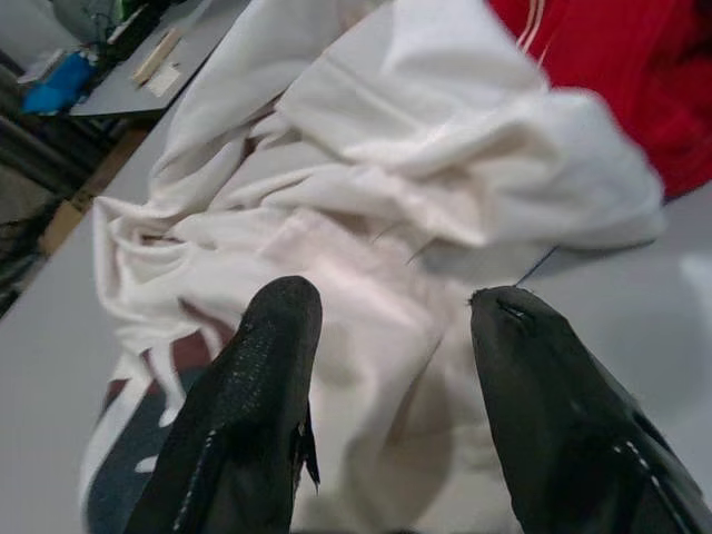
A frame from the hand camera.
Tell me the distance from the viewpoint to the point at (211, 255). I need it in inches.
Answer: 8.7 inches.
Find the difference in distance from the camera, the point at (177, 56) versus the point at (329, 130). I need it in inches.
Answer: 23.8 inches.
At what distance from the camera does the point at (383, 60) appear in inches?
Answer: 6.3 inches.
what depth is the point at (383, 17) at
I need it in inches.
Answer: 6.4 inches.
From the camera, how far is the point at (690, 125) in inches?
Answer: 5.6 inches.
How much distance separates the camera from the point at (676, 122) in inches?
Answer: 5.6 inches.
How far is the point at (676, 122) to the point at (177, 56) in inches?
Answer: 33.3 inches.
